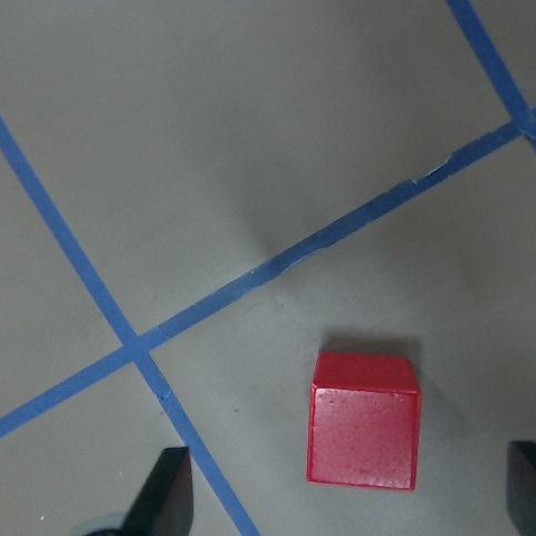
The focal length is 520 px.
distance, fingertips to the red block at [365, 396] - 55 millimeters.
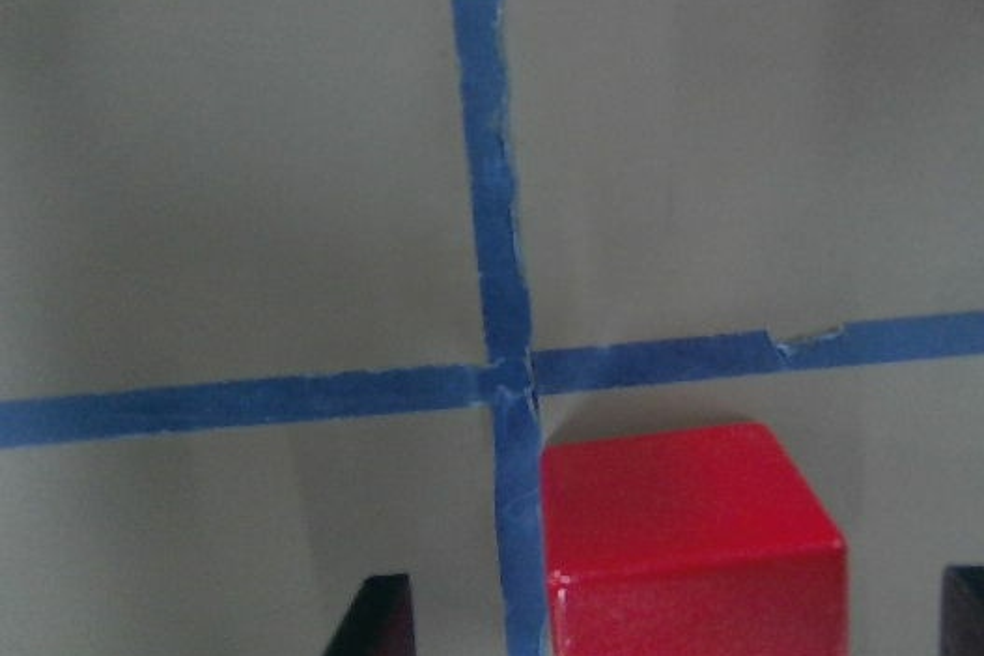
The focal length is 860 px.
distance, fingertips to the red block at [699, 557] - 22 millimeters.
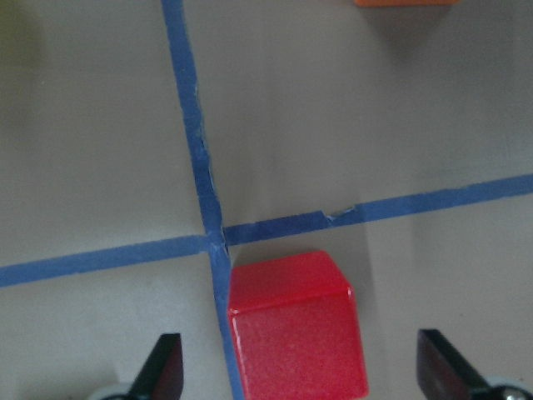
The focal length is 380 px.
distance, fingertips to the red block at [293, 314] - 19 millimeters.
